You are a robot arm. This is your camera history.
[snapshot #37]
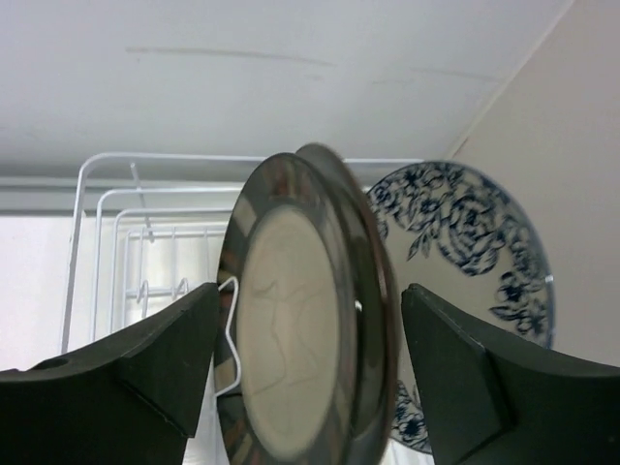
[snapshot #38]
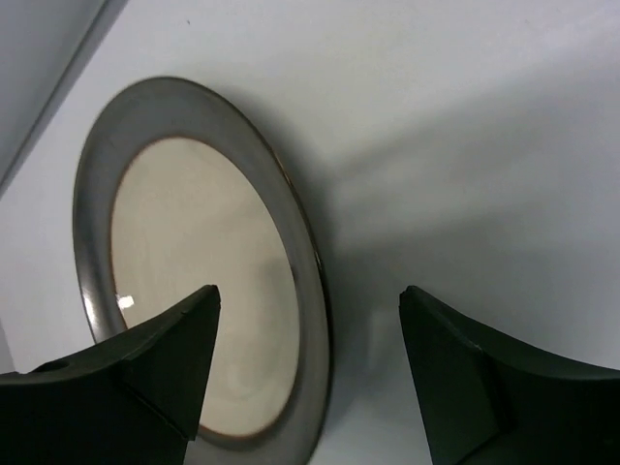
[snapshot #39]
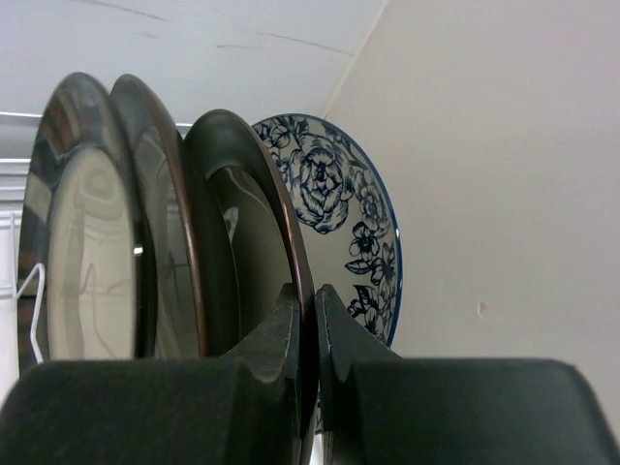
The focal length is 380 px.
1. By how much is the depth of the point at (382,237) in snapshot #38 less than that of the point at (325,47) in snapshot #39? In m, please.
0.227 meters.
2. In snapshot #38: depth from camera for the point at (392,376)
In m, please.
Approx. 0.160 meters.
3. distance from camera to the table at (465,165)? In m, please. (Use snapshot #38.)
Approx. 0.130 meters.
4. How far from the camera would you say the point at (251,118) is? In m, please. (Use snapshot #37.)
Approx. 0.393 meters.
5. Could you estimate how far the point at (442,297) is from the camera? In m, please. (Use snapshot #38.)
Approx. 0.142 meters.
